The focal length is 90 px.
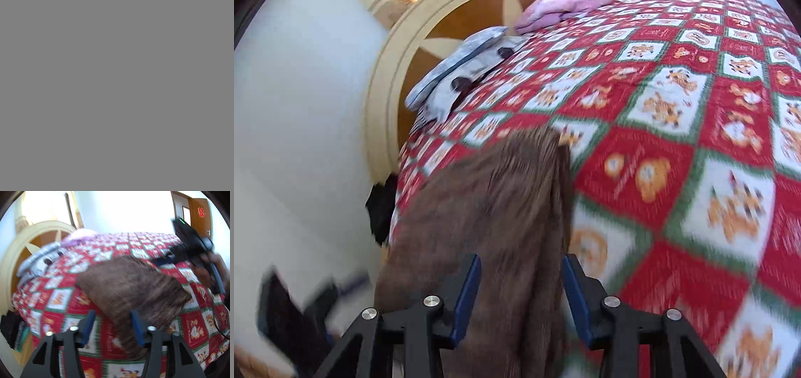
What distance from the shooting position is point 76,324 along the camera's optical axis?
0.172 m

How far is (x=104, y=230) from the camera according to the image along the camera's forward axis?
74.70 inches

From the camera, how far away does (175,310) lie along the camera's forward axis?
149 mm

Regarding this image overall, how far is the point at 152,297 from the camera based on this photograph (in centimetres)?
16.2

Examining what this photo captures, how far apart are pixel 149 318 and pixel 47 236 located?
1329mm

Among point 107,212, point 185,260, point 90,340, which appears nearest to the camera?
point 90,340

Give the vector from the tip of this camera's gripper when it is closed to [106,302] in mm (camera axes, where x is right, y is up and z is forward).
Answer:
(-10, 12, 24)

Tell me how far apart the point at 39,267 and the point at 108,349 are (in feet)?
2.086

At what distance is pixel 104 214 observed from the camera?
5.279ft

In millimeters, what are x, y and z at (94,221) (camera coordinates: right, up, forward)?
(-447, 1730, 1732)

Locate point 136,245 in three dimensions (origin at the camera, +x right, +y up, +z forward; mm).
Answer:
(169, 301, 543)

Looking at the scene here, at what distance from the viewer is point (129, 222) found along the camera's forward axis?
171.3cm

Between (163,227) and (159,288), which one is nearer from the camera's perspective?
(159,288)

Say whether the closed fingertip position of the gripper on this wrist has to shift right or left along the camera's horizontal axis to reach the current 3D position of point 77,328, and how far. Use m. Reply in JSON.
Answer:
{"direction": "left", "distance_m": 0.032}

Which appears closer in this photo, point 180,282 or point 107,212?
point 180,282

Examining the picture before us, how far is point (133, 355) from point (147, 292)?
0.397 feet

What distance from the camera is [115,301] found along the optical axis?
15.1 centimetres

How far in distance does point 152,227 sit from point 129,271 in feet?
7.756

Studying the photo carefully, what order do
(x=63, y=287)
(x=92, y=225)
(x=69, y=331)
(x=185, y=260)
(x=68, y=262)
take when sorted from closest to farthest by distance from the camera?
(x=69, y=331)
(x=185, y=260)
(x=63, y=287)
(x=68, y=262)
(x=92, y=225)

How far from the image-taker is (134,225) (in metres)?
1.751

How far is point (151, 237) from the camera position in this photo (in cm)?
75.6

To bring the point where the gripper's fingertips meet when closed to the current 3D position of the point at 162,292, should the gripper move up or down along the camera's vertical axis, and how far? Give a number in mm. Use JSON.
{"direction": "up", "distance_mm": 28}

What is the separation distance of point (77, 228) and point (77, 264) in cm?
151.8

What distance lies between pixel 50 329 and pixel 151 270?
0.998 feet

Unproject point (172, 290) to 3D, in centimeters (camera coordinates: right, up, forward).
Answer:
(13.8, -0.3, 17.0)

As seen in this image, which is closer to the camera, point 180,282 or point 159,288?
point 159,288

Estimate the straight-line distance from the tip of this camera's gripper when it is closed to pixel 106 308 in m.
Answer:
0.022
